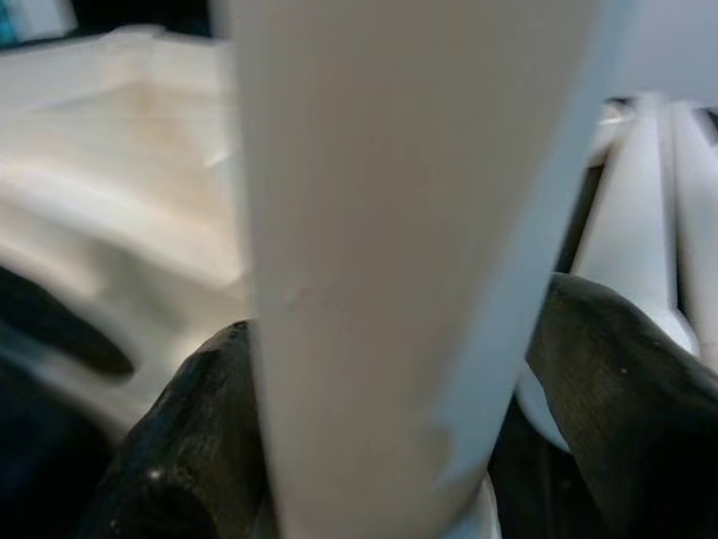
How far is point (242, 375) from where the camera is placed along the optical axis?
0.065 m

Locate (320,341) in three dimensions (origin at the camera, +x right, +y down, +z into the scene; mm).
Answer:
(-5, 9, 61)

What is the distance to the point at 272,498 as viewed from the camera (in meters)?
0.067

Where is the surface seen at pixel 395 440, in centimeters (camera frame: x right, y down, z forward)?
(0.5, 2.2, 6.4)

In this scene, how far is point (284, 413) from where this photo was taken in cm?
6.6

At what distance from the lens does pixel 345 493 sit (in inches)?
2.66

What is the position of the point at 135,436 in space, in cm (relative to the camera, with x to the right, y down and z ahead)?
(-2.8, 2.1, 6.1)

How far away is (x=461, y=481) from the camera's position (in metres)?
0.072

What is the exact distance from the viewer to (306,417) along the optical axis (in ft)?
0.212

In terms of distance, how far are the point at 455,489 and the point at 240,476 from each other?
0.102 ft

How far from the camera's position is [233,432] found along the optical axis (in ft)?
0.209

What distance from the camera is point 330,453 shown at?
0.065 m

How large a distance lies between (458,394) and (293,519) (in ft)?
0.099

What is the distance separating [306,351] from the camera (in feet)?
0.204

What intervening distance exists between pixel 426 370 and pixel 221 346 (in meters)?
0.028

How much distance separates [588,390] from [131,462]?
60 mm
